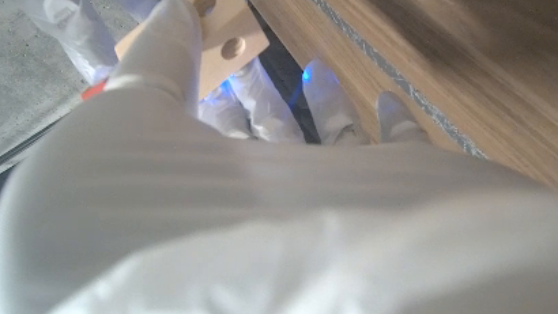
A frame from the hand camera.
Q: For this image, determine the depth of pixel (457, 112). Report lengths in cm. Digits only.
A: 20.8
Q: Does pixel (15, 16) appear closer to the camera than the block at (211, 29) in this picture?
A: no
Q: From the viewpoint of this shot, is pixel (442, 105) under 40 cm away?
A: yes
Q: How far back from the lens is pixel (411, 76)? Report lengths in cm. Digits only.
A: 23.8
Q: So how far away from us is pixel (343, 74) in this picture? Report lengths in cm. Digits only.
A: 39.2
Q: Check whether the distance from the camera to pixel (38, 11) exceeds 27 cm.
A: no
